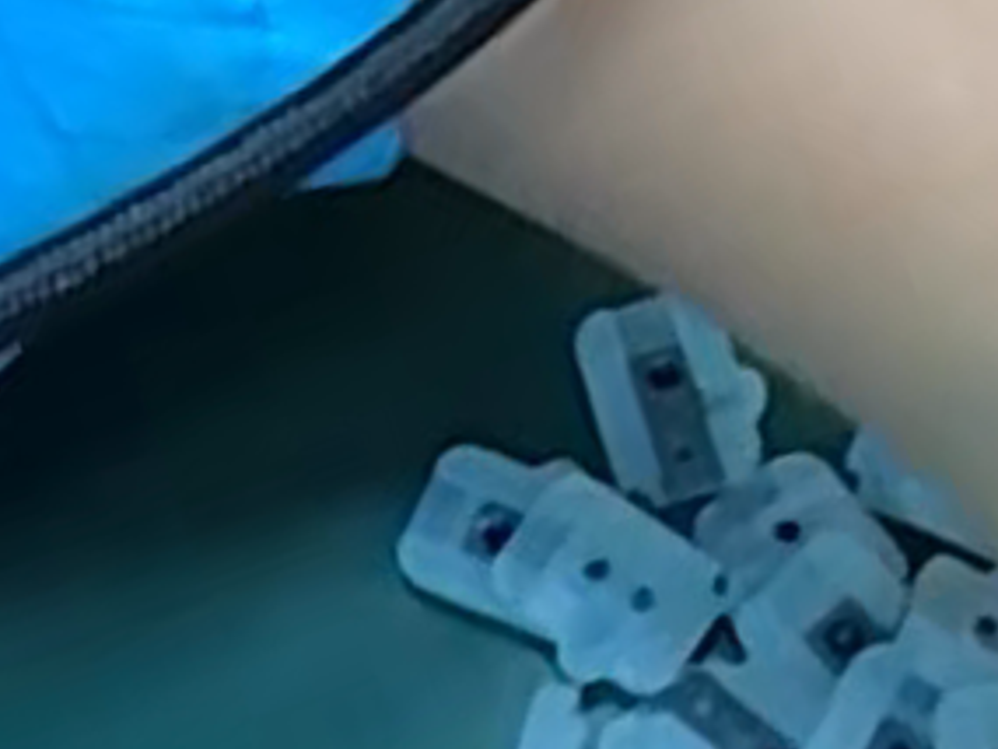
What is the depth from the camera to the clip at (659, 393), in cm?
25.5
